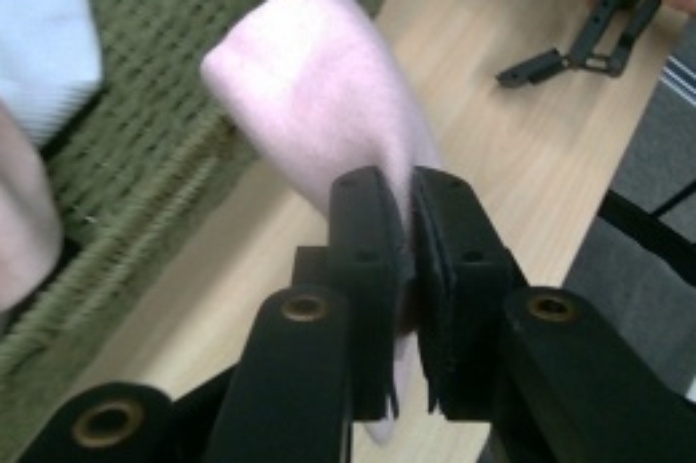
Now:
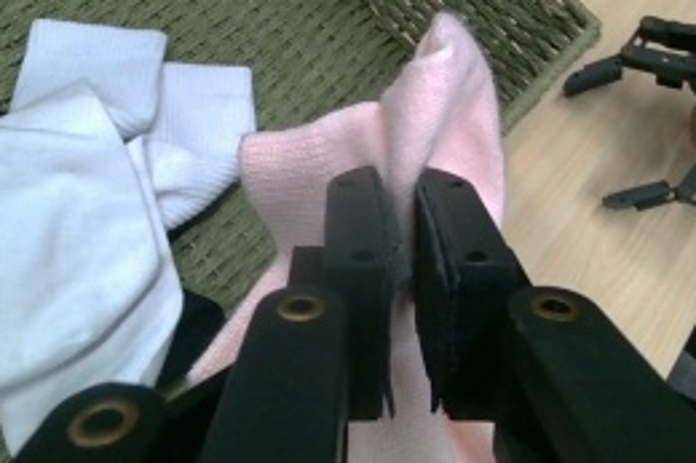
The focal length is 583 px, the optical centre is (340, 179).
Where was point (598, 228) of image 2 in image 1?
[496, 109]
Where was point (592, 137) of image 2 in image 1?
[484, 16]
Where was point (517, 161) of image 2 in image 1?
[403, 51]
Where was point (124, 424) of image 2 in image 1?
on the gripper
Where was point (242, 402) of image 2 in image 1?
on the gripper
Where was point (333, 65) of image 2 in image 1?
out of view
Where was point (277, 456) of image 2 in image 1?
on the gripper
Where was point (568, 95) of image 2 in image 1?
out of view
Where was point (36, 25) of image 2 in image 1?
out of view
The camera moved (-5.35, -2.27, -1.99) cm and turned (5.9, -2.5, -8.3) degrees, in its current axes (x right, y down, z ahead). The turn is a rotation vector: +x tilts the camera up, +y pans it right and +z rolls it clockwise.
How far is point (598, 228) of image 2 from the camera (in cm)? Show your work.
In image 1: (496, 109)
Lens distortion: small
With the camera's turn undone = (496, 109) rotated by (-5.9, 2.5, 8.3) degrees = (527, 194)
Parallax in x = 527 - 598 = -71 px
Pixels from centre = 527 - 340 = 187 px
Depth = (focal length * move right - pixels from centre * move ahead) / parallax = (583 * (-5.35) - 187 * (-1.99)) / (-71) = (-3119.05 - (-372.13)) / (-71) = -2746.92 / (-71) = 38.7 cm
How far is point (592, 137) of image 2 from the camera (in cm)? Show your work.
In image 1: (484, 16)
Lens distortion: small
With the camera's turn undone = (484, 16) rotated by (-5.9, 2.5, 8.3) degrees = (526, 101)
Parallax in x = 526 - 592 = -66 px
Pixels from centre = 526 - 340 = 186 px
Depth = (focal length * move right - pixels from centre * move ahead) / parallax = (583 * (-5.35) - 186 * (-1.99)) / (-66) = (-3119.05 - (-370.14)) / (-66) = -2748.91 / (-66) = 41.7 cm
